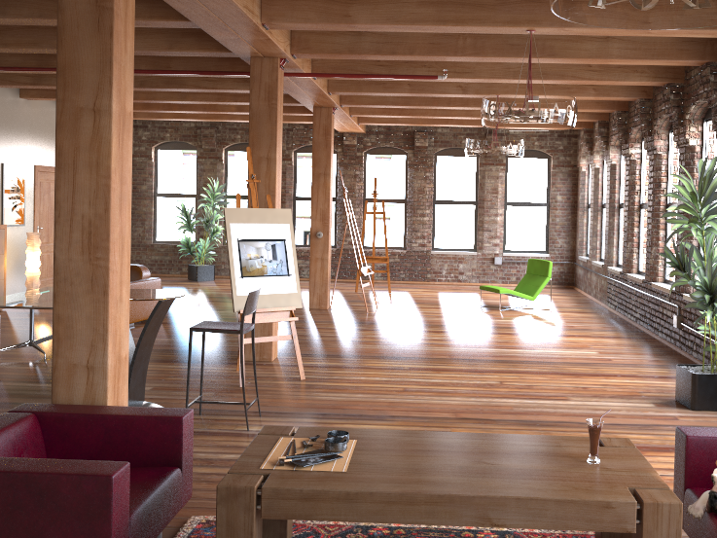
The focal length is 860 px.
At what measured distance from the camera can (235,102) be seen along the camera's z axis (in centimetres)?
1317

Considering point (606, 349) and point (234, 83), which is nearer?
point (606, 349)

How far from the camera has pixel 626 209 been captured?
12.8 m

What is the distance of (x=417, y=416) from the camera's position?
6693mm

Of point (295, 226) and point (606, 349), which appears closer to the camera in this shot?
point (606, 349)

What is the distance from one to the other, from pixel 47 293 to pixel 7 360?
1123 millimetres

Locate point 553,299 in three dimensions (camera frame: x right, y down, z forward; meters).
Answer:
(3.50, 0.54, 15.39)

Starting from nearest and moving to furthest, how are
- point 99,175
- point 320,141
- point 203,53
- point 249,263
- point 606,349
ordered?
point 99,175 → point 249,263 → point 203,53 → point 606,349 → point 320,141

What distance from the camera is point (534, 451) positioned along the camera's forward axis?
12.6 ft

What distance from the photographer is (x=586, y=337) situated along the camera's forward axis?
35.8 ft

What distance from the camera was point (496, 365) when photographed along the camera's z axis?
8.89m

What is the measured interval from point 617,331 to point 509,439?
7.96 meters

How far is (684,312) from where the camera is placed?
973 cm

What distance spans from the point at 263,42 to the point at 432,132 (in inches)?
398

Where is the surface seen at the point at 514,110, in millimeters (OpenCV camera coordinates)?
(1247, -1271, 6802)

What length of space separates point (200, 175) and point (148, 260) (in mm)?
2103

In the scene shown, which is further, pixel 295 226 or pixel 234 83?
pixel 295 226

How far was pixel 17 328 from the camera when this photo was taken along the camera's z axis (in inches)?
427

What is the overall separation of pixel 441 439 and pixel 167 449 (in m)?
1.30

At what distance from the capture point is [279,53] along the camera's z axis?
843 centimetres

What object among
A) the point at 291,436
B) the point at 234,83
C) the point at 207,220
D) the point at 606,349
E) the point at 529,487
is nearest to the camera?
the point at 529,487

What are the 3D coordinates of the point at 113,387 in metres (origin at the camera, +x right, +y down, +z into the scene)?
(-1.25, 0.60, 4.52)

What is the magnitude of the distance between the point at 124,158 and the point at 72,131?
0.29 metres
